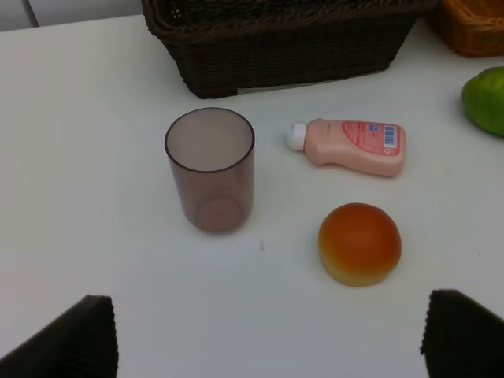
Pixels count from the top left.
Prompt: How far do the fingertips need to slide left or right to match up with the mauve cup at <209, 143> (centimeters)? A rough figure will do.
Response: 4 to the left

Prompt: Which way in the onboard image, up or down, gets the tool pointing at the dark basket at <228, 46>?
Response: up

Prompt: Along the approach vector, what's the offset from the TCP to the mauve cup at <209, 143> (centimeters)? A rough figure will do.
Response: 27

Prompt: The pink bottle at <370, 147>, left or right of the fingertips, and how much (centimeters)? A rough figure will do.
Response: 11 to the right

